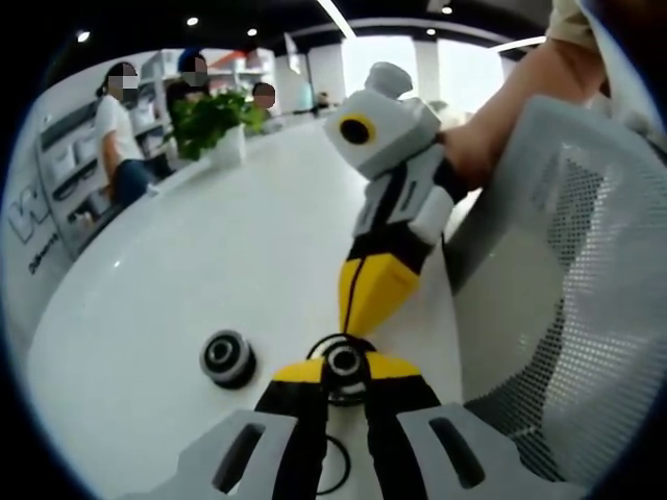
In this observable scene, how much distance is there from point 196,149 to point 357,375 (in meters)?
0.777

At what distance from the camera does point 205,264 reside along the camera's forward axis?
0.797ft

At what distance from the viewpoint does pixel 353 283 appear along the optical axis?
0.132 m

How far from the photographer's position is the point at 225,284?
0.211 m

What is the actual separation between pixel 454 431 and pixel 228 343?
14.6 centimetres

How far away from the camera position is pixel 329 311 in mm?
176

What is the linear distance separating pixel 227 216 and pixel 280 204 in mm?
97

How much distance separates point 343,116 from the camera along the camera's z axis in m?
0.135

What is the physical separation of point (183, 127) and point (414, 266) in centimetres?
76.7

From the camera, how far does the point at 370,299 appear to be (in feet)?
0.382

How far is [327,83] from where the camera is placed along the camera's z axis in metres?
3.758

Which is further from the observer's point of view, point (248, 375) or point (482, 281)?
point (482, 281)

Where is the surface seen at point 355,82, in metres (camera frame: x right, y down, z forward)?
(0.316, -3.725, 3.677)

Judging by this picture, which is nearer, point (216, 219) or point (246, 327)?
point (246, 327)

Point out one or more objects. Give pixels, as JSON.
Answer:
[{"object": "thin black loose ring", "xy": [342, 465]}, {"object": "mesh chair", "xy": [563, 260]}]

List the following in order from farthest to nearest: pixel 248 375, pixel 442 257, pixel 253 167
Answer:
pixel 253 167
pixel 442 257
pixel 248 375

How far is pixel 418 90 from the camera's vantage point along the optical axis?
139.14 inches

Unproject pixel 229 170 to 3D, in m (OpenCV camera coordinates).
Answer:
(-0.351, -0.272, 0.599)
